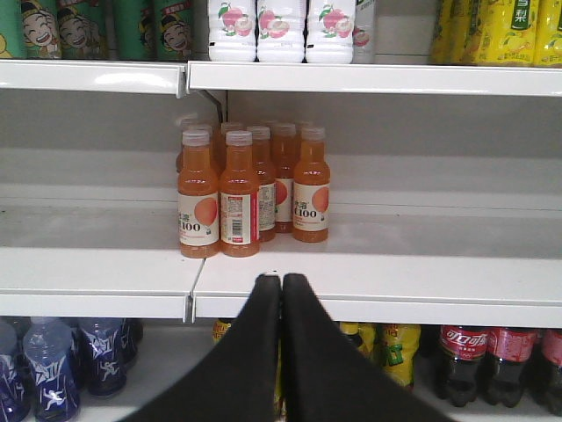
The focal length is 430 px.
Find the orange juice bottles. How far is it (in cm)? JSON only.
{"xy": [236, 193], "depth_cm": 66.0}
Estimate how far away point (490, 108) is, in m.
0.845
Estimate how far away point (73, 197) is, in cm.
89.6
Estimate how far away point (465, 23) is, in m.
0.655
